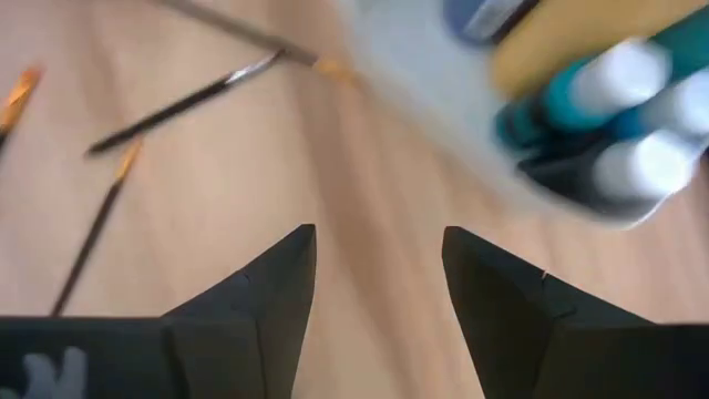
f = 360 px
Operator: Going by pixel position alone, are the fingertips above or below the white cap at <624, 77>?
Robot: below
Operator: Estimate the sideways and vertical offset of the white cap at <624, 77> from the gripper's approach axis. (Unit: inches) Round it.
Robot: right 4 in / up 2 in
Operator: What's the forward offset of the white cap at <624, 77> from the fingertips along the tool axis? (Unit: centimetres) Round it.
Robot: 7 cm
